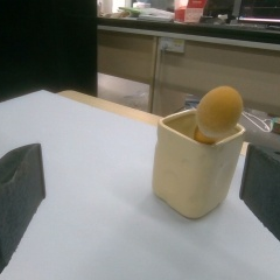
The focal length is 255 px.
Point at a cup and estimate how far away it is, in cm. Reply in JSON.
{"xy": [197, 169], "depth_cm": 27.3}
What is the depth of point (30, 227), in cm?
29.8
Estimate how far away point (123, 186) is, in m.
0.367
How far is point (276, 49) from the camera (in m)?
1.325
